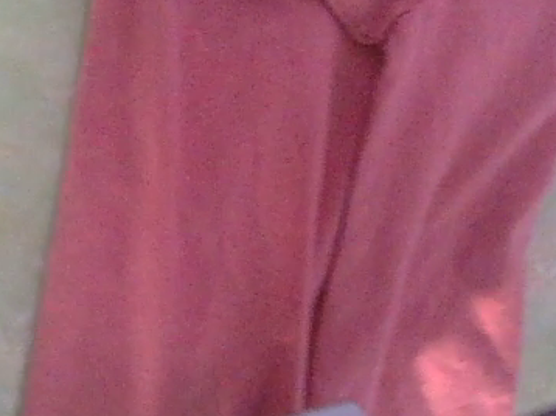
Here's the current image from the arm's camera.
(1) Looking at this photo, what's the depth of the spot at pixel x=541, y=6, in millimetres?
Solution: 297 millimetres
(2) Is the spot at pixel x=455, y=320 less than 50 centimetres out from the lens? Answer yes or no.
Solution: Yes
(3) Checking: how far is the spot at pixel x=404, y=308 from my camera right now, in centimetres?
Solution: 27.8 centimetres
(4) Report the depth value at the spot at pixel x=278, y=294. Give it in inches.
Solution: 9.6 inches
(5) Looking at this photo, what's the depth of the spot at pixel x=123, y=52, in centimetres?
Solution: 20.5 centimetres
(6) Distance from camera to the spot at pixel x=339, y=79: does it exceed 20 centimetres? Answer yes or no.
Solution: Yes
